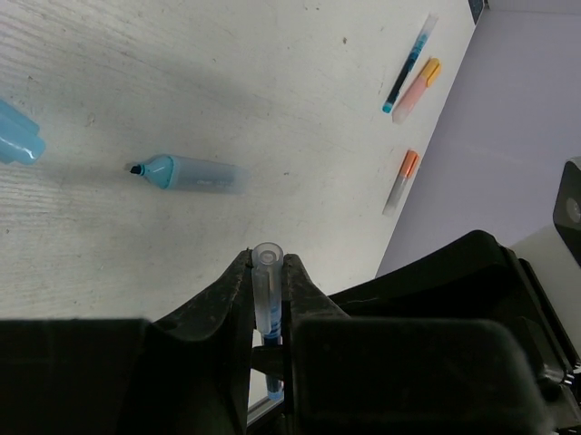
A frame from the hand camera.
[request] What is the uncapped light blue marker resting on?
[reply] The uncapped light blue marker is on the pale tabletop.
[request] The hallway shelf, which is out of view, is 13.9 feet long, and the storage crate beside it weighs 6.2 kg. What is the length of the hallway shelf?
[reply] 13.9 feet
[request] How much more remote from the camera is the pale highlighter at (x=399, y=181) than the thin blue pen at (x=408, y=62)? Answer in inches. Answer in a sentence.
[reply] The gap is 5.7 inches.
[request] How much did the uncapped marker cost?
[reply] Can't tell from the photo
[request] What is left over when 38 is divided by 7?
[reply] The remainder is 3.
[request] Guess how far the pink highlighter at (x=413, y=93) is from the lens. Answer in inches. Answer in a sentence.
[reply] The pink highlighter at (x=413, y=93) sits about 19.7 inches away.
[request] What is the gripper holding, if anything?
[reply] A clear and blue pen
[request] Range to the surface at (x=437, y=133)? Answer in inches. Answer in a sentence.
[reply] It's about 27.7 inches away.
[request] The surface at (x=330, y=246) or the surface at (x=514, y=137): which one is nearer the camera? Answer in a sentence.
[reply] The surface at (x=330, y=246) is in front.
